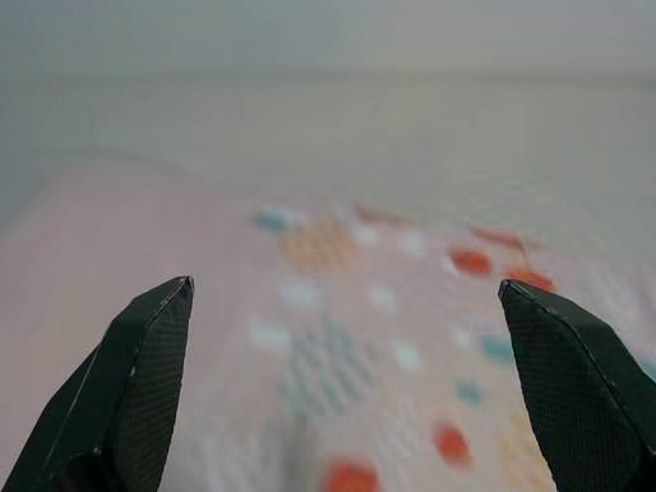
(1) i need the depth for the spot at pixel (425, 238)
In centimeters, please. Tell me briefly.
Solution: Maybe 38.5 cm.
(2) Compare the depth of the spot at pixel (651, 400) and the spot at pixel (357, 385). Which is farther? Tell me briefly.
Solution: The spot at pixel (357, 385) is deeper.
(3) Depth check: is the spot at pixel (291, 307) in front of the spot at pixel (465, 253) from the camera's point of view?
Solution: Yes
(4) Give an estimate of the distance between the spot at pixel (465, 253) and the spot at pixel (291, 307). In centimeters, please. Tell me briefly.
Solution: roughly 13.9 cm
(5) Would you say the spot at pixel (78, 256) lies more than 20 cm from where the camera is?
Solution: Yes
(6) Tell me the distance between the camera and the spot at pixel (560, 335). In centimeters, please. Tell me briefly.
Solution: It's roughly 8.9 cm from the lens.
